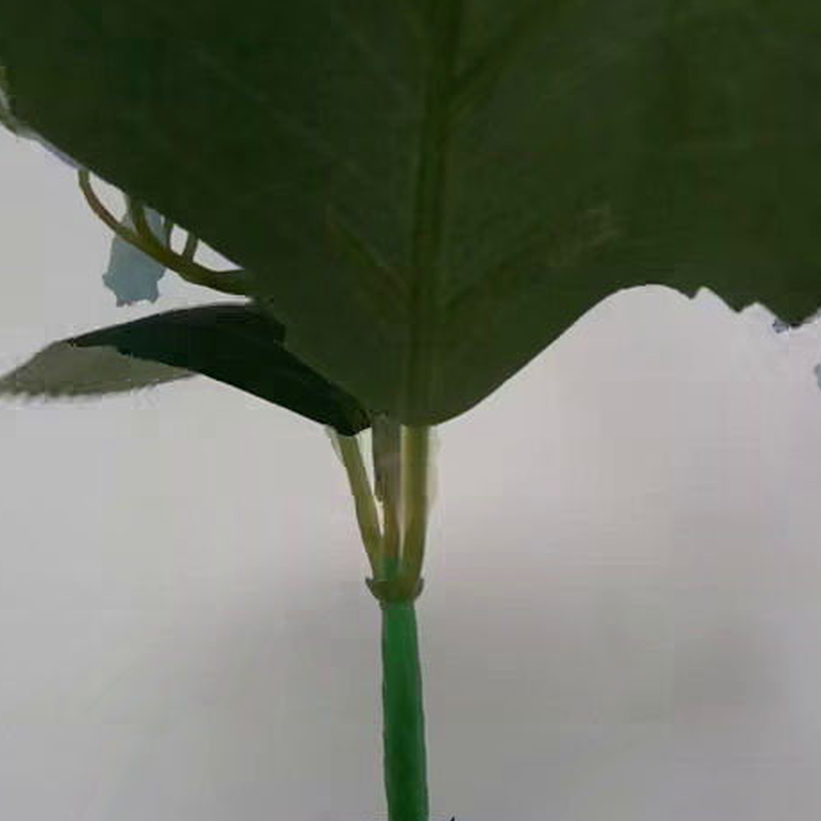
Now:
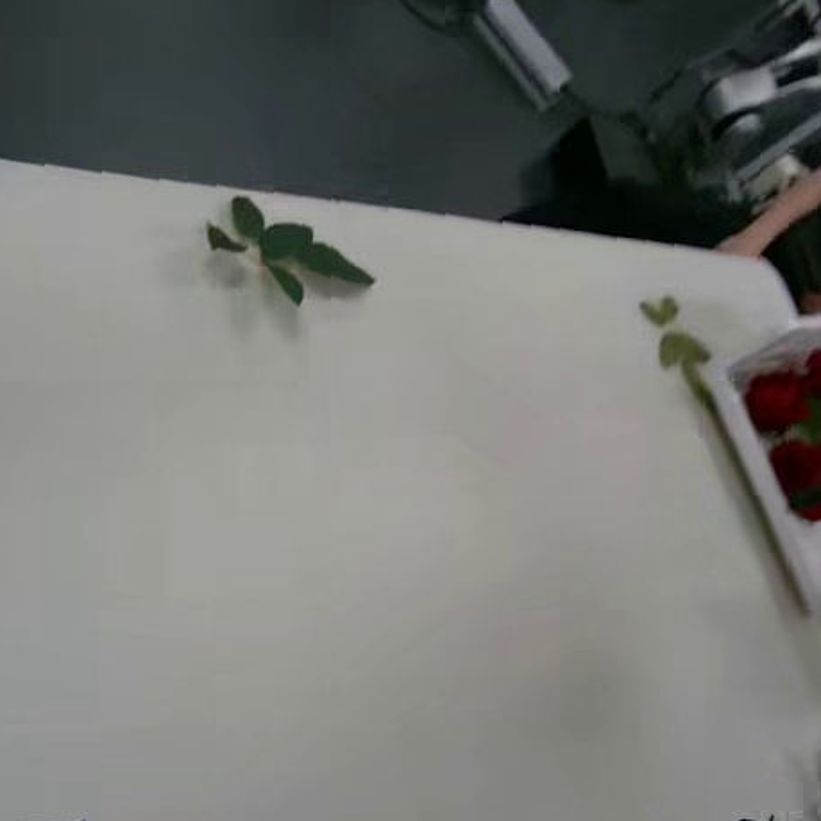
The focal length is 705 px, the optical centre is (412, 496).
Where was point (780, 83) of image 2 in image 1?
out of view
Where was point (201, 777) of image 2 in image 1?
[252, 785]
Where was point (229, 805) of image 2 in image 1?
[284, 815]
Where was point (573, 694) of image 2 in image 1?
[697, 675]
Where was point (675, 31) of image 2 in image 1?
out of view
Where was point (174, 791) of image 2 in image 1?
[222, 801]
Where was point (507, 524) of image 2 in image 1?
[626, 472]
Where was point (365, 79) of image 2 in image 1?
out of view
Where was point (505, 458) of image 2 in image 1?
[627, 389]
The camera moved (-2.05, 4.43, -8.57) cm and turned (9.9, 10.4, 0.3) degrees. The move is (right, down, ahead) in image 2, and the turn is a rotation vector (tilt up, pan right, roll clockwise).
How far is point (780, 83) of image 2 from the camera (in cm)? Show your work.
Same point in image 1: out of view, so can't triangulate
Depth by eye ≈ 192.7 cm
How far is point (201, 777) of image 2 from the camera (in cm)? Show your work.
Same point in image 1: (252, 785)
Lens distortion: small
With the camera's turn undone = (252, 785) rotated by (-9.9, -10.4, -0.3) degrees = (88, 967)
Shift in y = 967 - 777 = 190 px
Pixels from centre = 967 - 496 = 471 px
Depth = (focal length × move down - pixels from centre × move ahead) / shift = (705 × 4.43 - 471 × (-8.57)) / 190 = (3123.15 - (-4036.47)) / 190 = 7159.62 / 190 = 37.7 cm
